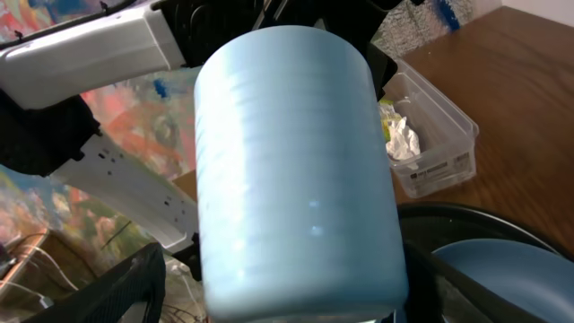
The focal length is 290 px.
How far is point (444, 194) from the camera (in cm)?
46.8
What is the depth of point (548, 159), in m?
0.422
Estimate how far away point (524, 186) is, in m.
0.413
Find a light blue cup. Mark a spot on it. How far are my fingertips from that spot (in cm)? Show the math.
Where the fingertips would meet: at (283, 267), depth: about 9.5 cm
Light blue cup: at (303, 258), depth: about 6.8 cm
Forward = object depth - fingertip depth = 6.8 - 9.5 = -2.7 cm
Right of the fingertips: about 0.5 cm
Down from the fingertips: about -1.2 cm
Straight-line distance = sqrt(forward^2 + right^2 + down^2) = sqrt((-2.7)^2 + 0.5^2 + (-1.2)^2) = 3.0 cm
